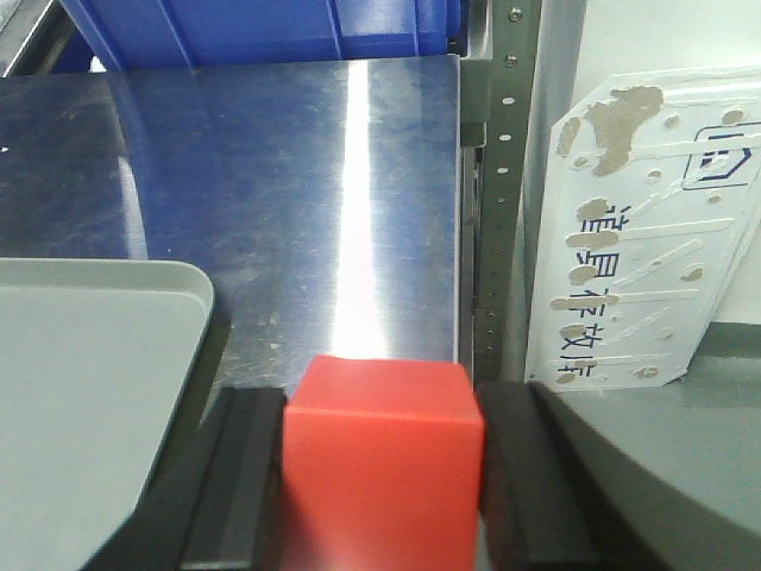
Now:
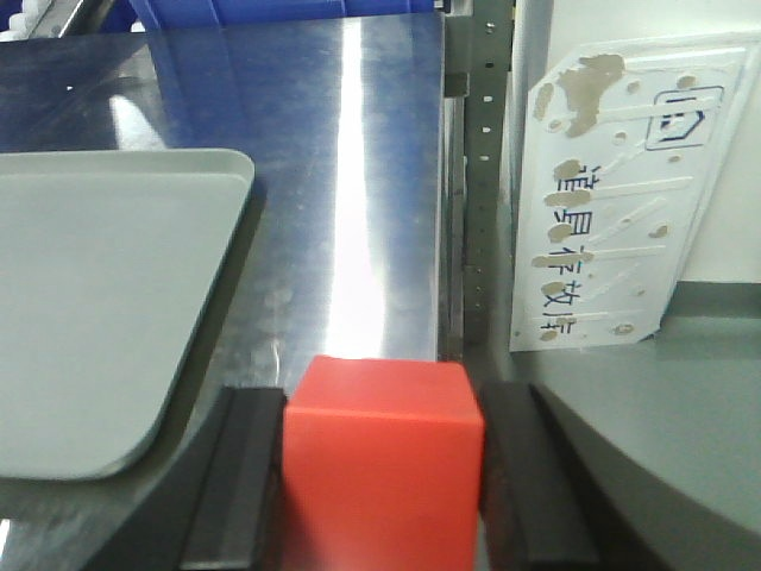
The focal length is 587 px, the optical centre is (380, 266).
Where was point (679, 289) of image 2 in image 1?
[711, 331]
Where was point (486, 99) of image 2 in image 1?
[504, 137]
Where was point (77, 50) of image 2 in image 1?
[22, 96]
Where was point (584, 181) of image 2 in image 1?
[611, 222]
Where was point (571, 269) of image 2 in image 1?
[593, 312]
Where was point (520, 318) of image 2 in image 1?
[535, 360]
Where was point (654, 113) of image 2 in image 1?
[694, 150]
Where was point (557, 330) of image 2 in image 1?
[575, 372]
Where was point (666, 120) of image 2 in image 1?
[707, 158]
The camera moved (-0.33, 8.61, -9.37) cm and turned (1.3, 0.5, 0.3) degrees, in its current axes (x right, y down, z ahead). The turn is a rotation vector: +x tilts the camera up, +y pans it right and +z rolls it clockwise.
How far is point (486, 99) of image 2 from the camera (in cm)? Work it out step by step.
Same point in image 1: (504, 137)
Lens distortion: small
With the camera's turn undone = (504, 137) rotated by (-1.3, -0.5, -0.3) degrees = (497, 150)
Shift in y = 150 - 99 = 51 px
Pixels from centre = 150 - 266 = -116 px
Depth = (focal length * move down - pixels from centre * move ahead) / shift = (587 * 8.61 - (-116) * (-9.37)) / 51 = (5054.07 - 1086.92) / 51 = 3967.15 / 51 = 77.8 cm
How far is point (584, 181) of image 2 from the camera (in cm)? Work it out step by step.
Same point in image 1: (611, 222)
Lens distortion: small
With the camera's turn undone = (611, 222) rotated by (-1.3, -0.5, -0.3) degrees = (605, 234)
Shift in y = 234 - 181 = 53 px
Pixels from centre = 234 - 266 = -32 px
Depth = (focal length * move down - pixels from centre * move ahead) / shift = (587 * 8.61 - (-32) * (-9.37)) / 53 = (5054.07 - 299.84) / 53 = 4754.23 / 53 = 89.7 cm
